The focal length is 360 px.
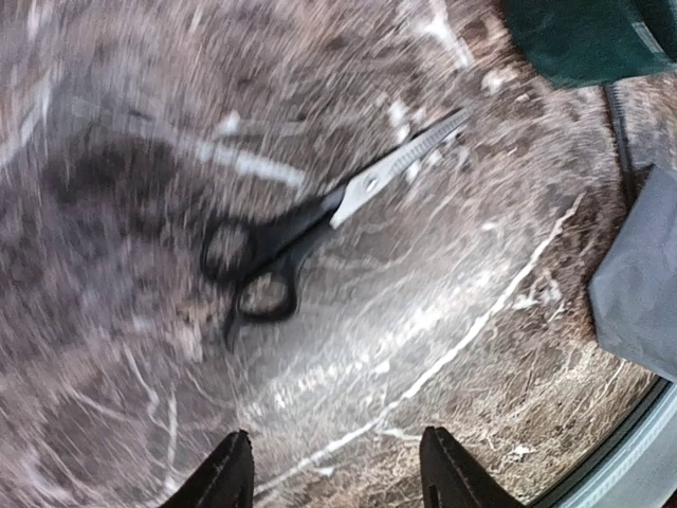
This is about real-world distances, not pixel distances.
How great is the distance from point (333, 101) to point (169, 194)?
0.084 m

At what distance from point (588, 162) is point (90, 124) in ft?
0.958

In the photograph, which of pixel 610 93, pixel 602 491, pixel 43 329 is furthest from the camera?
pixel 602 491

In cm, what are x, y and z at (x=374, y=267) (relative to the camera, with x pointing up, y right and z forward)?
(-0.6, 2.1, 17.2)

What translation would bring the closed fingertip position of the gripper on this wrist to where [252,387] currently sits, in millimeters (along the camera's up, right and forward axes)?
(-10, -40, 74)

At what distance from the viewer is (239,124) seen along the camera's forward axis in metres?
0.149

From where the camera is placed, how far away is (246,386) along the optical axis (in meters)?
0.166

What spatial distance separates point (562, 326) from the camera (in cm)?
21.0

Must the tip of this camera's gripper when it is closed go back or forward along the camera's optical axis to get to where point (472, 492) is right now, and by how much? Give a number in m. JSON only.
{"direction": "back", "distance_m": 0.033}

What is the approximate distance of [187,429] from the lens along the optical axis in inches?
6.36

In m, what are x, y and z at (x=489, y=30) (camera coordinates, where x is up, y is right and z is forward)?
(0.131, 0.093, 0.169)

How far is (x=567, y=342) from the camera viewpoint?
0.214 m

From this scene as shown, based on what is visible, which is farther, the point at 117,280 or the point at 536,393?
the point at 536,393

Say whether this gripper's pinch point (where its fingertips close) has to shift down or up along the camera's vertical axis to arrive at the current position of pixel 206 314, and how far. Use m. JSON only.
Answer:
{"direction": "up", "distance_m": 0.027}

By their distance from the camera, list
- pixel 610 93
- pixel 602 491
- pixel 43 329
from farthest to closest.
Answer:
pixel 602 491 > pixel 610 93 > pixel 43 329

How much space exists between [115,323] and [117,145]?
8.1cm

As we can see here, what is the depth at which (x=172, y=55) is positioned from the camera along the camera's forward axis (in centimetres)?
13.7

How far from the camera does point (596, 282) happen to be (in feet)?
0.652

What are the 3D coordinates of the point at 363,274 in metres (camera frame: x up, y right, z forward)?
(-0.009, 0.016, 0.171)

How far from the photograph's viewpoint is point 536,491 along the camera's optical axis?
238 millimetres

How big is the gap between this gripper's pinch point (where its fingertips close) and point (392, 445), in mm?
118

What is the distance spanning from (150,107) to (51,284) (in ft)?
0.312

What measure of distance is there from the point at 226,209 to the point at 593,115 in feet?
0.812

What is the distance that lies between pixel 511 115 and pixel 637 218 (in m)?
0.132

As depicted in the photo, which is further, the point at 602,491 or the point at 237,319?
the point at 602,491

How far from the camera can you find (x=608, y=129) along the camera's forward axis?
201mm
